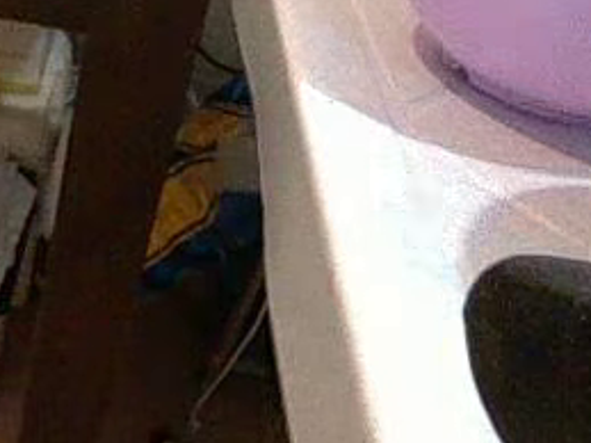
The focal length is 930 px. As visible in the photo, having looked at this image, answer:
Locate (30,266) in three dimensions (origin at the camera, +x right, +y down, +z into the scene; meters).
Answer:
(-0.278, 0.047, 0.950)

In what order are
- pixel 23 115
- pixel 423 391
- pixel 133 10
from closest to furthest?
pixel 423 391
pixel 133 10
pixel 23 115

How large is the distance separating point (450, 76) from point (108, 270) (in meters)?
0.329

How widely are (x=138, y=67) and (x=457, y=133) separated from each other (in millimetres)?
248

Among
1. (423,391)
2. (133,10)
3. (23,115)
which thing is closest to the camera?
(423,391)

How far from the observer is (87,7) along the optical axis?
0.467 m

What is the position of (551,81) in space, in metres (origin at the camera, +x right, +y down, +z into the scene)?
(0.075, -0.042, 0.290)

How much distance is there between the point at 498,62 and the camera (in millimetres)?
296

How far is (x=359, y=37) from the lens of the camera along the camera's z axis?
1.105 ft

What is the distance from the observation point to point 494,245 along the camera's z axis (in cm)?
24.4

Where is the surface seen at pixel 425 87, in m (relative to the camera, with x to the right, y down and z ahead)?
(0.042, -0.044, 0.314)

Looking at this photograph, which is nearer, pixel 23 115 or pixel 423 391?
pixel 423 391

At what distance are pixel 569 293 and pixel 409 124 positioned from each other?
20.0cm

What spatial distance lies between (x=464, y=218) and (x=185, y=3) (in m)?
0.263

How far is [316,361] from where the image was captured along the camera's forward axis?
217 millimetres

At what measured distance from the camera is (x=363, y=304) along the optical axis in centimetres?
21.2

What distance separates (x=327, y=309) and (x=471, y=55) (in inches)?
4.76

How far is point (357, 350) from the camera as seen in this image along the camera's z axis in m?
0.201

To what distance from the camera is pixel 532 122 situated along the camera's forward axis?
12.27 inches

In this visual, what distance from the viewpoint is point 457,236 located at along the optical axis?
9.57 inches

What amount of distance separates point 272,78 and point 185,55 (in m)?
0.177

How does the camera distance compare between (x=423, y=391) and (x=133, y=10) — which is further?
(x=133, y=10)
